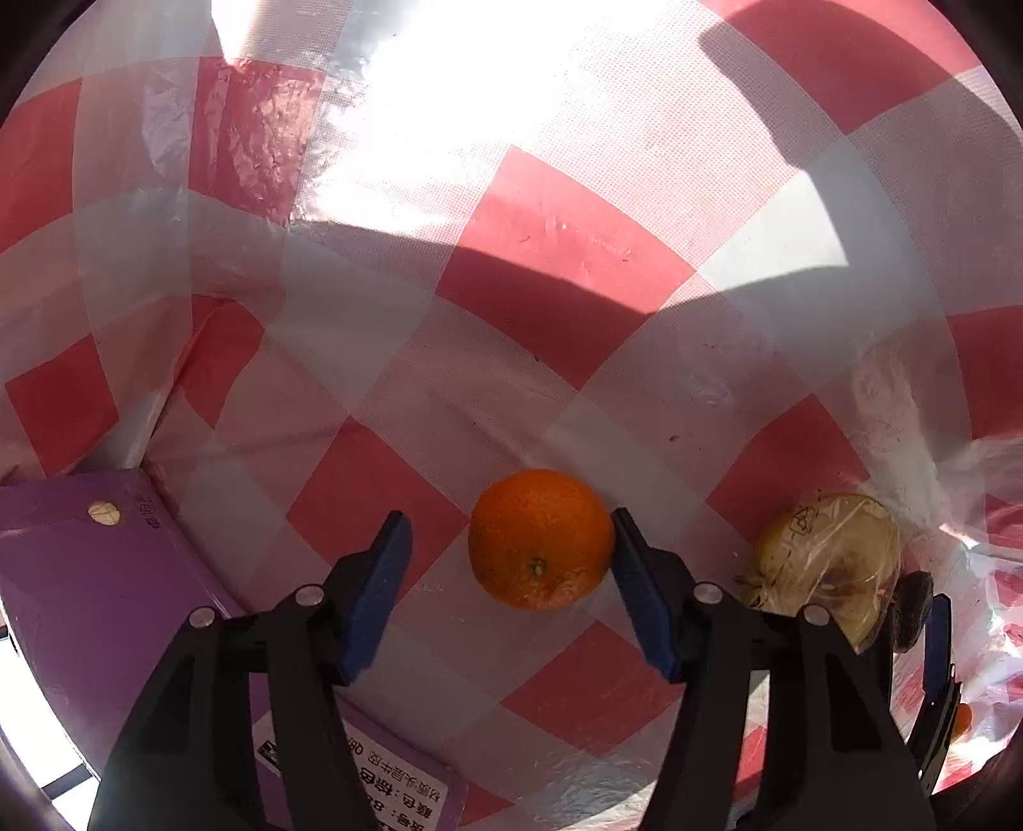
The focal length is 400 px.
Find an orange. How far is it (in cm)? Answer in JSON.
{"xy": [541, 532], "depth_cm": 9.6}
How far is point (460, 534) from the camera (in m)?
0.131
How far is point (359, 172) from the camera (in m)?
0.090
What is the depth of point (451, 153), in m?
0.083
